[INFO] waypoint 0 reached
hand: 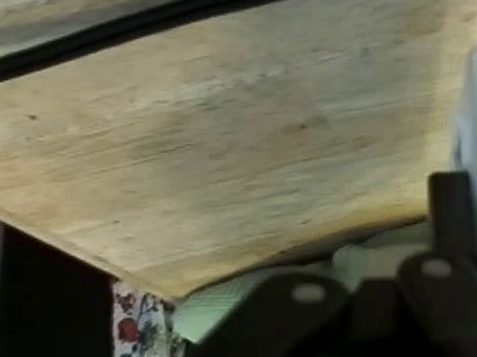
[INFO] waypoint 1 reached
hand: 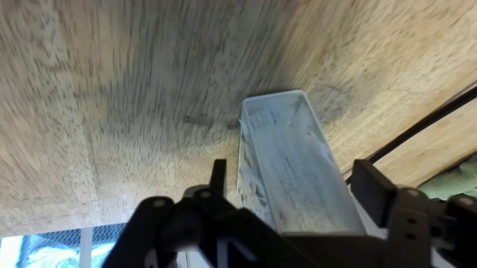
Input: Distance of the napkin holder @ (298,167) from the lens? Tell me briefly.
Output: Roughly 14.3 cm.
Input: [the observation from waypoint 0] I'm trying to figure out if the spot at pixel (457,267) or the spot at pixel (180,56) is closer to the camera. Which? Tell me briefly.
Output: Should be the spot at pixel (457,267).
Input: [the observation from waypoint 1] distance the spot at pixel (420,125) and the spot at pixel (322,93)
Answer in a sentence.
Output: It comes to 14.2 cm.
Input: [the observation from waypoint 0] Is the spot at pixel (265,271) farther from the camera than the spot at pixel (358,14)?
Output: Yep.
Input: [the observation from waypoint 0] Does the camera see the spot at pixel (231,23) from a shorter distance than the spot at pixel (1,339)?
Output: Yep.
